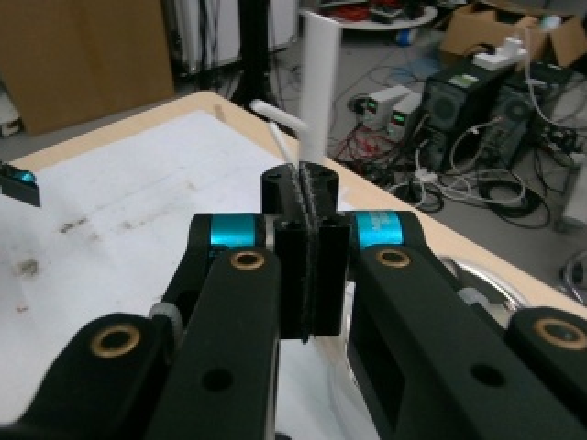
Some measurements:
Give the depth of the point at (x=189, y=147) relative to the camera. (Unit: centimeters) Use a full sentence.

The point at (x=189, y=147) appears at a camera distance of 58.3 centimeters.

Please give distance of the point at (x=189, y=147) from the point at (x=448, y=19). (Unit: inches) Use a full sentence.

The segment joining the point at (x=189, y=147) and the point at (x=448, y=19) has a length of 111.2 inches.

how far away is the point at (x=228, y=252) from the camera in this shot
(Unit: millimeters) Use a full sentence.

The camera is separated from the point at (x=228, y=252) by 78 millimeters.

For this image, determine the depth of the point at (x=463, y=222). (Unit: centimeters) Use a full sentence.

Measured from the camera, the point at (x=463, y=222) is 145.0 centimeters away.

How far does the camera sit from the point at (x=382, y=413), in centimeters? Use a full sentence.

The z-distance from the camera to the point at (x=382, y=413) is 7.6 centimeters.

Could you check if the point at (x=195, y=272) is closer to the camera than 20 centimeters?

Yep.

